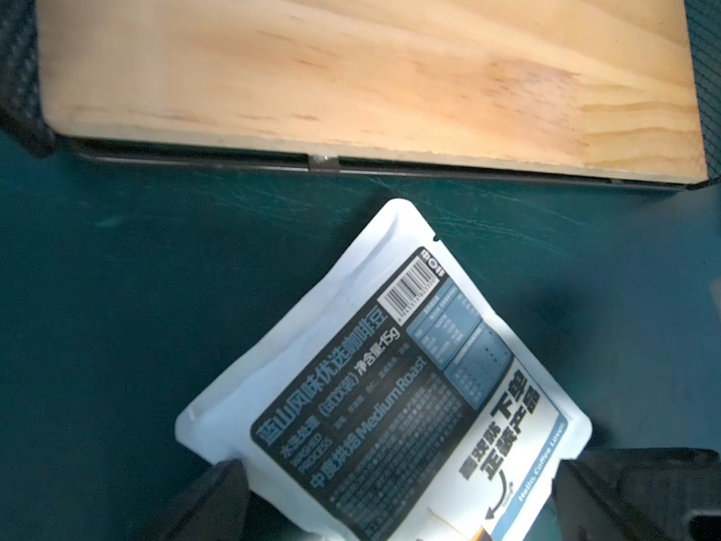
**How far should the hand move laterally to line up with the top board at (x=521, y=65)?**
right 2in

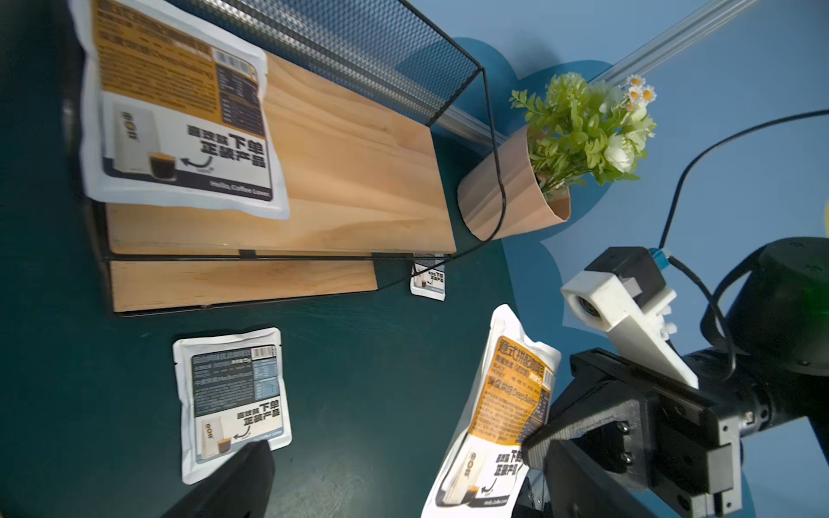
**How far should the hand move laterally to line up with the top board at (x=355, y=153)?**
left 2in

